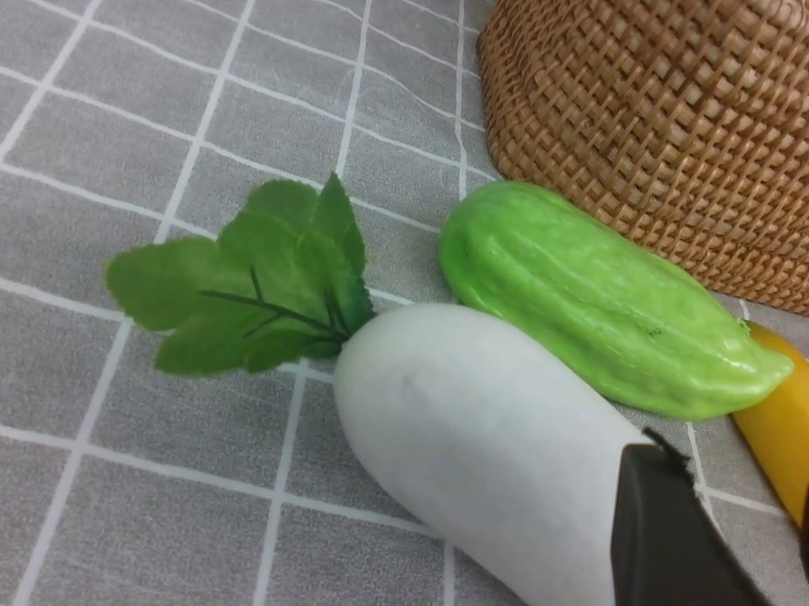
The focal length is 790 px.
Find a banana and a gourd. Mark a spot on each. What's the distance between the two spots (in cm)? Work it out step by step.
Banana: pixel (791, 415), depth ≈ 29.9 cm
Gourd: pixel (606, 302), depth ≈ 26.3 cm
Difference in the image plane ≈ 8.8 cm
Depth difference = 29.9 − 26.3 = 3.6 cm
Distance = √(difference in the image plane² + depth difference²) = √(8.8² + 3.6²) = 9.5 cm
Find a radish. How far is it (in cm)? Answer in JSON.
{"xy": [477, 439], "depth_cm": 19.0}
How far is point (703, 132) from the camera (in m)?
0.296
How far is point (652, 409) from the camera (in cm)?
28.6
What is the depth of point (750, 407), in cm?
30.8
